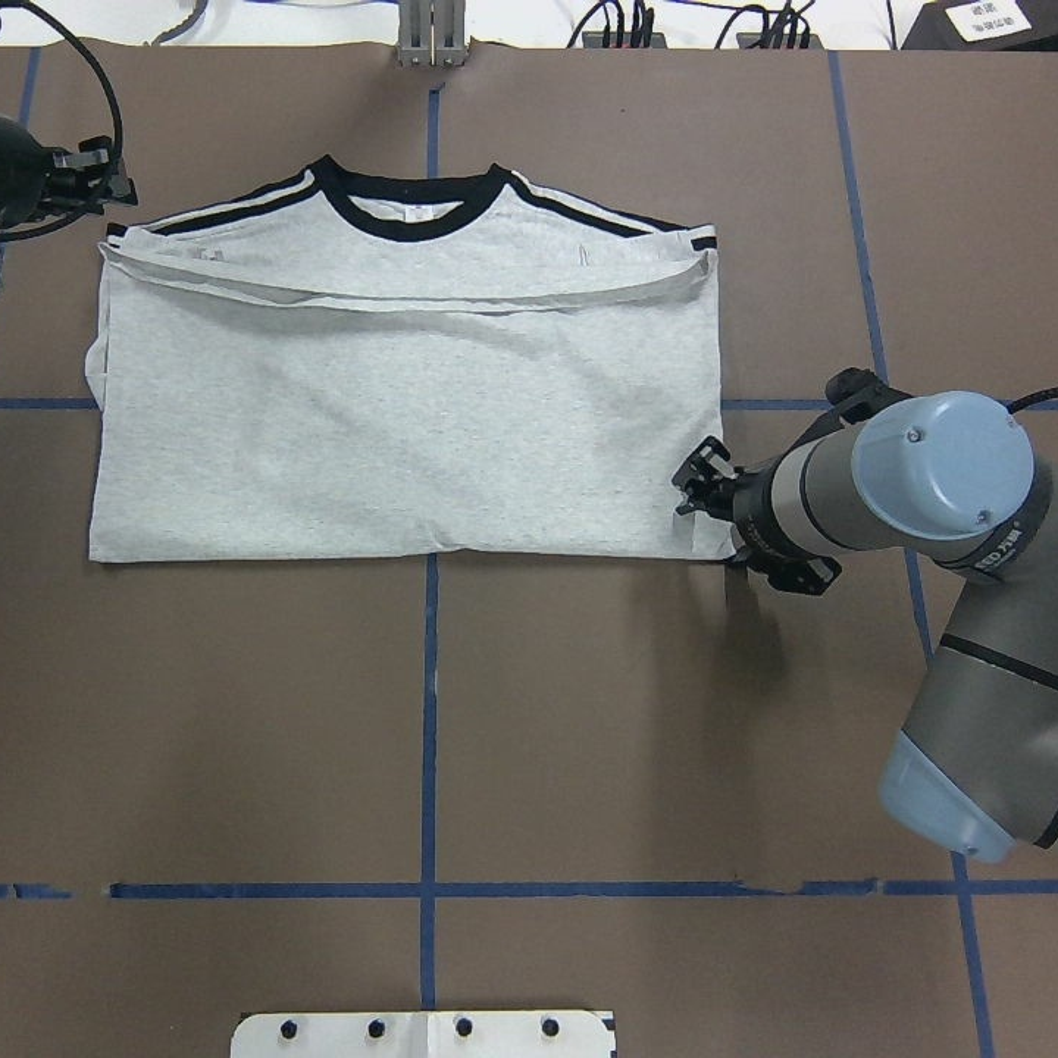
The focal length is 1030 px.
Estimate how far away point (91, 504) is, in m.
0.848
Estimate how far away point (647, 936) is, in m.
0.751
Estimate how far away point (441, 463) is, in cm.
86.5
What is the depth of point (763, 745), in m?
0.795
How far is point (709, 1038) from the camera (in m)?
0.725
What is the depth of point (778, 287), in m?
0.942
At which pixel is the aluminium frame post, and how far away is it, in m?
(432, 33), 0.992 m
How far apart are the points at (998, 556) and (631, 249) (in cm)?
49.4
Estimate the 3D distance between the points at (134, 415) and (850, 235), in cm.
67.7
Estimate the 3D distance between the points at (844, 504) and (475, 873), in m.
0.385
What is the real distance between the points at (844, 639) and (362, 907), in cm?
43.1
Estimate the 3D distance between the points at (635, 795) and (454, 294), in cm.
45.5
